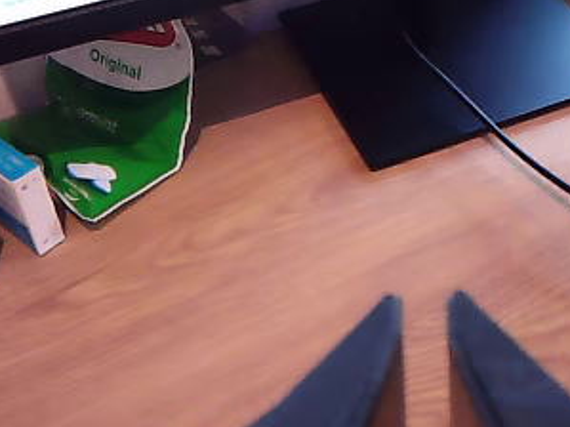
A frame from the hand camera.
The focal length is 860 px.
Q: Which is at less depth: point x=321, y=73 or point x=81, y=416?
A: point x=81, y=416
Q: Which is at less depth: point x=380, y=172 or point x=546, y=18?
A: point x=380, y=172
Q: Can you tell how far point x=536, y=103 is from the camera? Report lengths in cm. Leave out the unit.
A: 50.2
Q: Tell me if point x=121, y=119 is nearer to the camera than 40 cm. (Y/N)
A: N
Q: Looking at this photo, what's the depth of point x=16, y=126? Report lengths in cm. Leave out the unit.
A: 55.3
